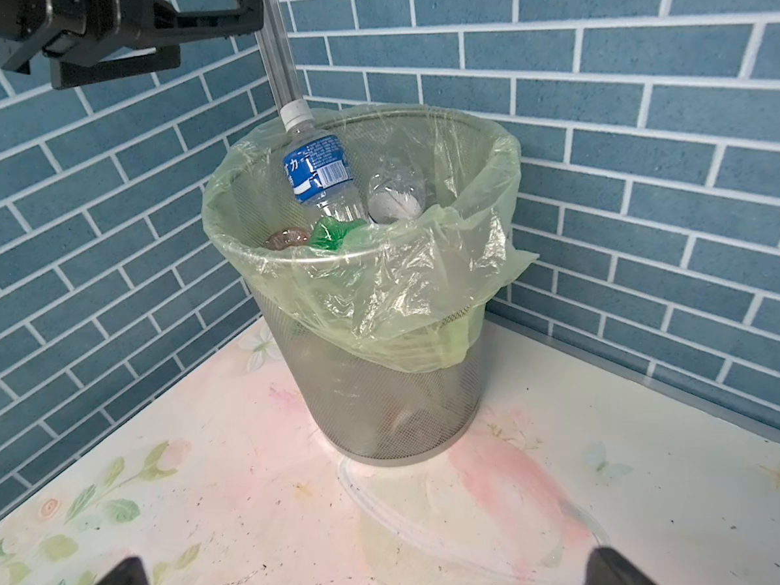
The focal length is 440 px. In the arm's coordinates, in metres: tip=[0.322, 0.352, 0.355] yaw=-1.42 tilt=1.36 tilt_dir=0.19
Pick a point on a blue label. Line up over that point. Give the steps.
Blue label: at (314, 171)
Going straight down, the gripper lands: below the picture
Error right in the picture: about -0.052 m
Error up in the picture: about 0.394 m
Picture right, in the arm's axes = (cos(yaw), sin(yaw)) = (cos(-1.42), sin(-1.42)) = (0.150, -0.989)
Picture up, in the arm's axes = (-sin(yaw), cos(yaw)) = (0.989, 0.150)
Move = error right * picture right + error up * picture up = -0.052 * (0.150, -0.989) + 0.394 * (0.989, 0.150) = (0.382, 0.111) m
Target = tip + move = (0.322, 0.352) + (0.382, 0.111) = (0.704, 0.463) m
Length of the move = sqrt(0.382^2 + 0.111^2) = 0.398 m
Lined up before the move (within 0.02 m)? 0.398 >= 0.02, so no
